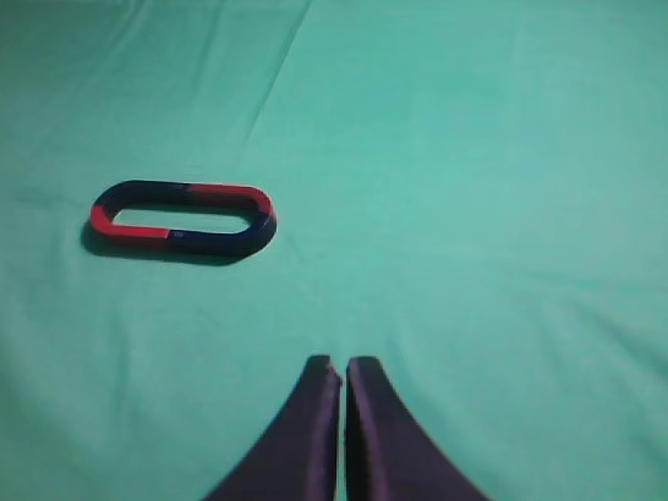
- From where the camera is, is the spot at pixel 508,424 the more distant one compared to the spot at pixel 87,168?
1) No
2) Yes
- 1
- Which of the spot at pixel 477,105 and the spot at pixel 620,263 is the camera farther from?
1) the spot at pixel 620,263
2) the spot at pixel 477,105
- 2
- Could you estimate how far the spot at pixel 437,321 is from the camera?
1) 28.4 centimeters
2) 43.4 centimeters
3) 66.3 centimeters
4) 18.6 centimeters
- 2
